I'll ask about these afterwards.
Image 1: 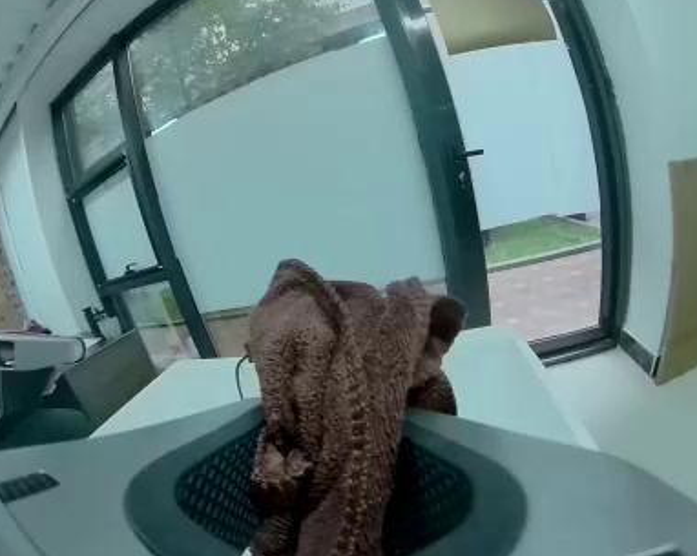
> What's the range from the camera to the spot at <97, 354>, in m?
0.946
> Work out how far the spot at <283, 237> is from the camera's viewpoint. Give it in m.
1.380
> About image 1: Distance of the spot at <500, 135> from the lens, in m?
1.070
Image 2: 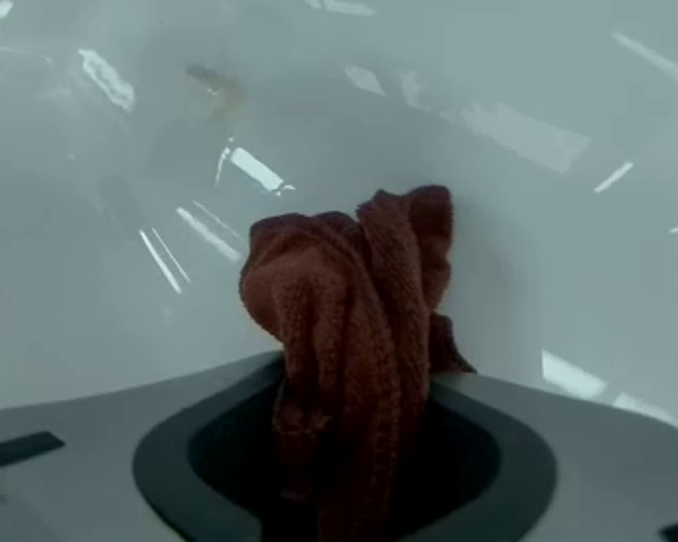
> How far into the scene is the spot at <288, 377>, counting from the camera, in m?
0.097
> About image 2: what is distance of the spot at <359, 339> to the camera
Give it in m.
0.095
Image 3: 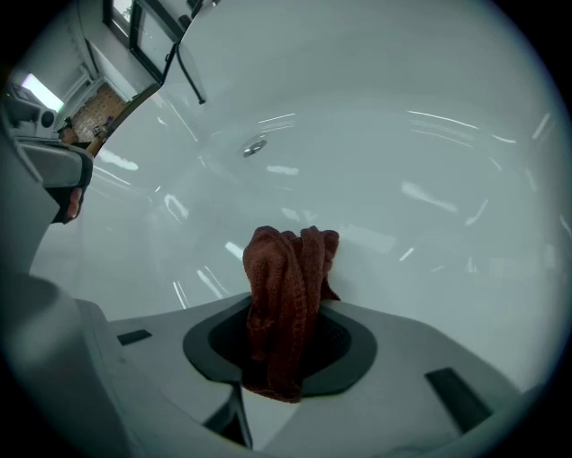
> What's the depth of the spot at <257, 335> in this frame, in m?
0.072
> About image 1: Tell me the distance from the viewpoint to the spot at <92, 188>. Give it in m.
1.408
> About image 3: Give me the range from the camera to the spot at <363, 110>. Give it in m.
0.173
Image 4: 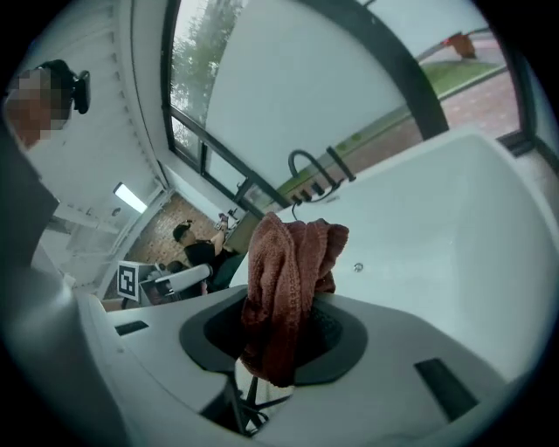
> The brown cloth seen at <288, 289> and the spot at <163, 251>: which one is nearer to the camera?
brown cloth seen at <288, 289>
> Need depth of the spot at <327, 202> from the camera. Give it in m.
0.702
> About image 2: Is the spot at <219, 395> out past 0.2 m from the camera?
No.
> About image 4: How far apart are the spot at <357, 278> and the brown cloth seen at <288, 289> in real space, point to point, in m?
0.793
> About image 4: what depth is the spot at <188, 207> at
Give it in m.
2.667
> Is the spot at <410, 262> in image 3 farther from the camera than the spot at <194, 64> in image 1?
No.
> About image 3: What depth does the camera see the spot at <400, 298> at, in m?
0.093
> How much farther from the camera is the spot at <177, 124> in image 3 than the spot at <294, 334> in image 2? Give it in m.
0.352
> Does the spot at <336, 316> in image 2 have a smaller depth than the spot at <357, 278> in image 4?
Yes.
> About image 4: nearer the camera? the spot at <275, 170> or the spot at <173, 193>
spot at <275, 170>
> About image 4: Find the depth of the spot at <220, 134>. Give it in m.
1.280
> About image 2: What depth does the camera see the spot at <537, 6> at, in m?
0.089
